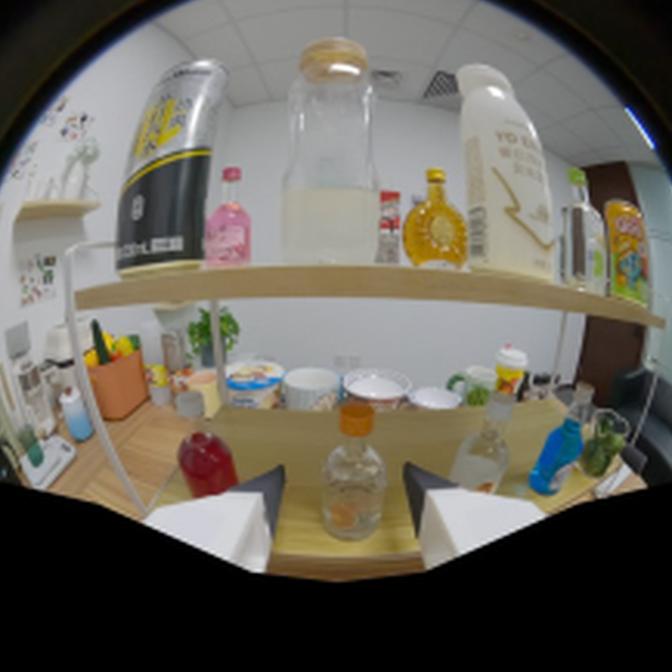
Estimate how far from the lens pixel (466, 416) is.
About 0.296 m
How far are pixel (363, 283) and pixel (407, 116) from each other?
About 2.361 m
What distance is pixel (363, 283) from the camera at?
About 0.088 m
